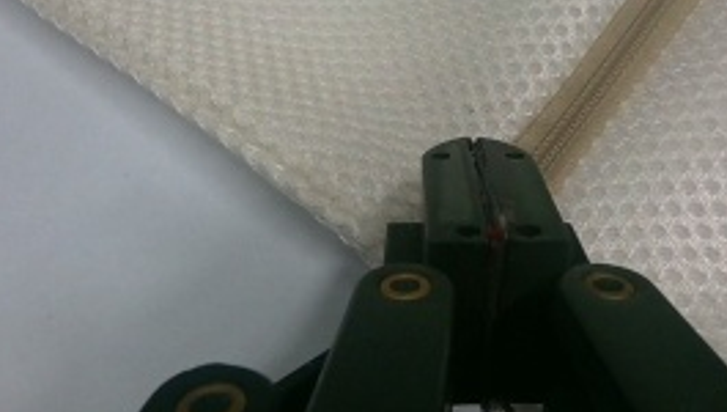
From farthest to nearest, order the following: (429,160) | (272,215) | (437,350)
(272,215), (429,160), (437,350)

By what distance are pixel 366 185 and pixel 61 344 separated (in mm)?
61

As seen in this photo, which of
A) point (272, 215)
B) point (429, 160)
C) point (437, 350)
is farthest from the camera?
point (272, 215)

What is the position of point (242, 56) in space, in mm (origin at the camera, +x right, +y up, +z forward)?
(-26, 33, 133)

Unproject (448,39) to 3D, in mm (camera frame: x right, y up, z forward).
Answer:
(19, 38, 132)

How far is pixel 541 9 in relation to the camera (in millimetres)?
128

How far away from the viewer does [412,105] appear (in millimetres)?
121

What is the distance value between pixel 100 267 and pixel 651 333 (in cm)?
9.8

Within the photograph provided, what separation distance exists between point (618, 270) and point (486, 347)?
2.0cm

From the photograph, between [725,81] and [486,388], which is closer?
[486,388]

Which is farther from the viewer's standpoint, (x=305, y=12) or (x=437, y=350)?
(x=305, y=12)

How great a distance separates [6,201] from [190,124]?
1.51 inches

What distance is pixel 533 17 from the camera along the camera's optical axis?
12.8cm

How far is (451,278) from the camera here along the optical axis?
77 mm

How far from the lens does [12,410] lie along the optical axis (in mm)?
108

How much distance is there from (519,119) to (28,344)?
3.83 inches

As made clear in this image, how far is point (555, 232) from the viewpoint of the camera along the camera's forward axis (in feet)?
0.25

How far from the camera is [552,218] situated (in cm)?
7.8

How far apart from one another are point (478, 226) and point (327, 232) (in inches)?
1.78

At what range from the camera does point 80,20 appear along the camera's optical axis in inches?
5.35

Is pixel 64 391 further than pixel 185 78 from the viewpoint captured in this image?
No

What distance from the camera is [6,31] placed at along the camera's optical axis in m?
0.14

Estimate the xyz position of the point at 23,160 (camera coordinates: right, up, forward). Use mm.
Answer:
(-70, 10, 129)
